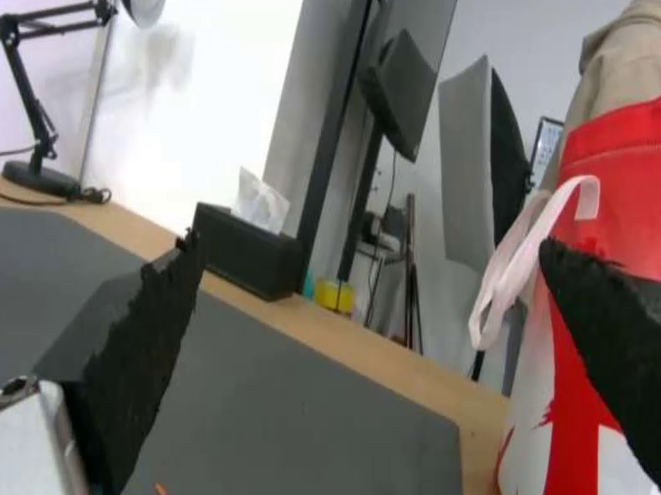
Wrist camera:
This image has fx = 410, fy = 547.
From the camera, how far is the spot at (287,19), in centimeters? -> 97.8 centimeters.
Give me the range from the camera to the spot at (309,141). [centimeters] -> 117.7 centimeters.
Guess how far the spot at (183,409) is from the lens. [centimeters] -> 39.0 centimeters.
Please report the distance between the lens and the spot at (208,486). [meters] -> 0.316 meters.
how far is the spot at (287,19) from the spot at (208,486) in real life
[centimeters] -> 86.1 centimeters.
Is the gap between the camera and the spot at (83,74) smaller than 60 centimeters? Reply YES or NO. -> NO.
